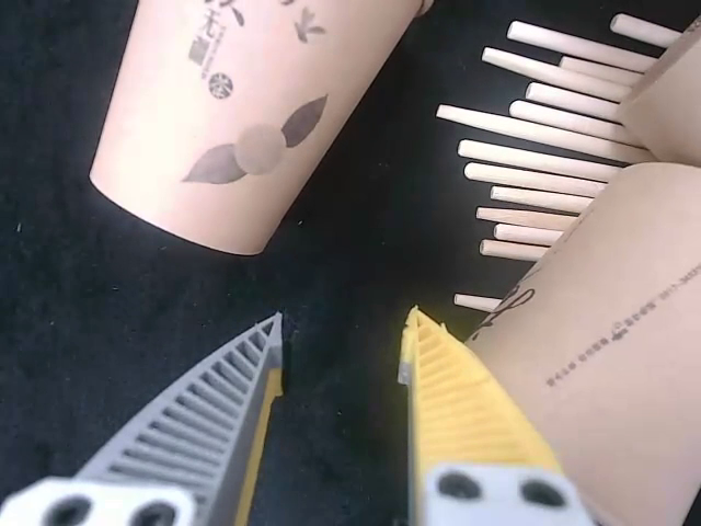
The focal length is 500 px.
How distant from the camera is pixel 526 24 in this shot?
0.170 metres

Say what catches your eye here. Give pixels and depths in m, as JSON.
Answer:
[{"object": "leaf motif", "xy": [218, 166], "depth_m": 0.122}, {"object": "paper cup", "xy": [236, 122], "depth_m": 0.118}]

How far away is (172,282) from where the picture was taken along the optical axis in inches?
7.01

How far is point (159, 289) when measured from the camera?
17.8 cm

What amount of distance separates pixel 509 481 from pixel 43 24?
0.200m

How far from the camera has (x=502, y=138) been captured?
0.568 ft

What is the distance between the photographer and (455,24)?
172 mm

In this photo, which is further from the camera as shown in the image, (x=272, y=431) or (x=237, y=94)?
(x=272, y=431)

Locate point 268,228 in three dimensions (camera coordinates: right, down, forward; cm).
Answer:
(-2.0, -0.8, 14.3)

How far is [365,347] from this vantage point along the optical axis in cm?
17.8

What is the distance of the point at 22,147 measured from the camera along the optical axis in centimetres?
17.7

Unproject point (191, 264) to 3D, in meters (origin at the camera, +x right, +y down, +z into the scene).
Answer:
(-0.052, 0.003, 0.178)

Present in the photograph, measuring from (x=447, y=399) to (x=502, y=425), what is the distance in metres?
0.012

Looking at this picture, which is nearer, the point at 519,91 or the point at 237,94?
the point at 237,94

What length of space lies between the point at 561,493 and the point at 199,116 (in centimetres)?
10.3

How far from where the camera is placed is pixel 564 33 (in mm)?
170

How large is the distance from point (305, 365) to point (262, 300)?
0.028m

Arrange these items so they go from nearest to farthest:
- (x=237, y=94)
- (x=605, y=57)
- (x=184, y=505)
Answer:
(x=184, y=505) → (x=237, y=94) → (x=605, y=57)
